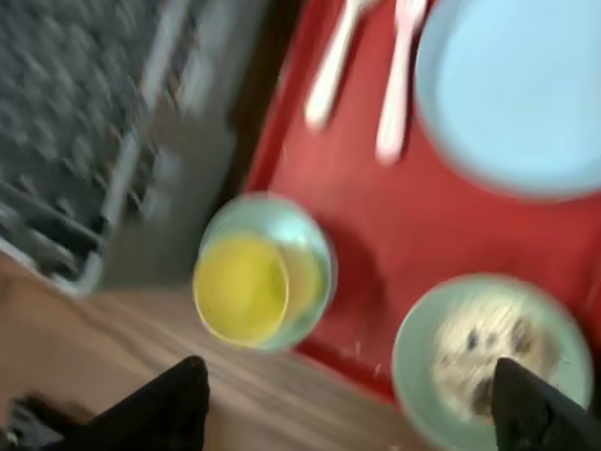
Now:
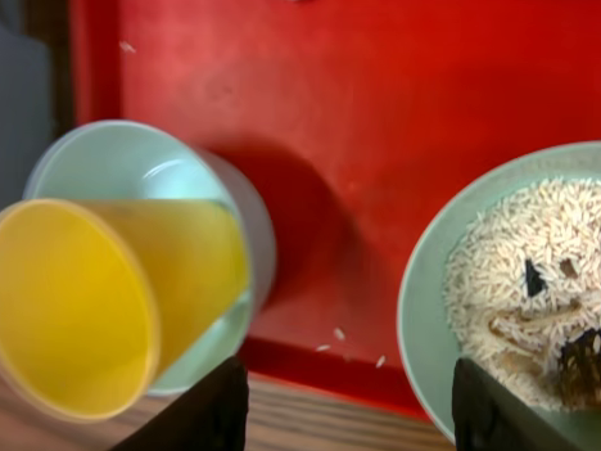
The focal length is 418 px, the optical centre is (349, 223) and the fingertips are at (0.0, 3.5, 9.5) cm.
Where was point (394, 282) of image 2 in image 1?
[398, 323]
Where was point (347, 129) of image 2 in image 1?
[394, 232]
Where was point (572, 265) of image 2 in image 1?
[493, 338]
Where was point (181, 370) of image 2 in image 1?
[273, 339]
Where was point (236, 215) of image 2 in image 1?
[322, 261]
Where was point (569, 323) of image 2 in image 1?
[485, 369]
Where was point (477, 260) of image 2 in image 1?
[446, 323]
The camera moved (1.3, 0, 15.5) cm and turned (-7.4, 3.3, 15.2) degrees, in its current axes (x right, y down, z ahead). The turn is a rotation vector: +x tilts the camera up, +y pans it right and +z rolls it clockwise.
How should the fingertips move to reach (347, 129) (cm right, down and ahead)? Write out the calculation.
In image 1: (394, 232)
Lens distortion: small
Corrected for the turn = (394, 232) rotated by (7.4, -3.3, -15.2) degrees = (364, 170)
Parallax in y = 170 - 129 = 41 px
Pixels from centre = 170 - 223 = -53 px
Depth = (focal length * move down - pixels from centre * move ahead) / parallax = (418 * 0 - (-53) * 15.5) / 41 = (0 - (-821.5)) / 41 = 821.5 / 41 = 20.0 cm
Right of the camera = (x - centre x) * depth / focal length = (347 - 349) * 20.0 / 418 = -0.1 cm
Down from the camera = (y - centre y) * depth / focal length = (129 - 223) * 20.0 / 418 = -4.5 cm
Offset = (right, down, depth) - fingertips = (-0.1, -4.5, 20.0) - (0.0, 3.5, 9.5) = (-0.1, -8.0, 10.5) cm
Between the fingers? no
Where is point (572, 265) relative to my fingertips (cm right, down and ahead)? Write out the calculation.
In image 1: (493, 338)
Lens distortion: small
Corrected for the turn = (493, 338) rotated by (7.4, -3.3, -15.2) degrees = (481, 244)
Parallax in x = 481 - 572 = -91 px
Pixels from centre = 481 - 349 = 132 px
Depth = (focal length * move right - pixels from centre * move ahead) / parallax = (418 * 1.3 - 132 * 15.5) / (-91) = (543.4 - 2046) / (-91) = -1502.6 / (-91) = 16.5 cm
Right of the camera = (x - centre x) * depth / focal length = (572 - 349) * 16.5 / 418 = 8.8 cm
Down from the camera = (y - centre y) * depth / focal length = (265 - 223) * 16.5 / 418 = 1.7 cm
Offset = (right, down, depth) - fingertips = (8.8, 1.7, 16.5) - (0.0, 3.5, 9.5) = (8.8, -1.8, 7.0) cm
Between the fingers? no
